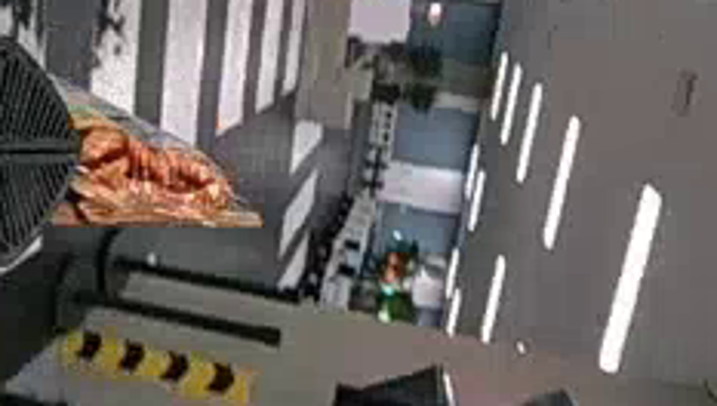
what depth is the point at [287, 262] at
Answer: Close to 802 centimetres.
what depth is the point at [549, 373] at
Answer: Close to 311 centimetres.
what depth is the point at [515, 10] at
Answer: Close to 1222 centimetres.
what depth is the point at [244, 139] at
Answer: Close to 497 centimetres.
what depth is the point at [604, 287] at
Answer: Close to 481 centimetres.
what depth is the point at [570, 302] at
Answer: Close to 560 centimetres.
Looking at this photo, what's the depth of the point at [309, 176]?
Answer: Estimated at 846 centimetres.
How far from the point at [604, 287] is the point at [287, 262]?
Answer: About 408 centimetres.
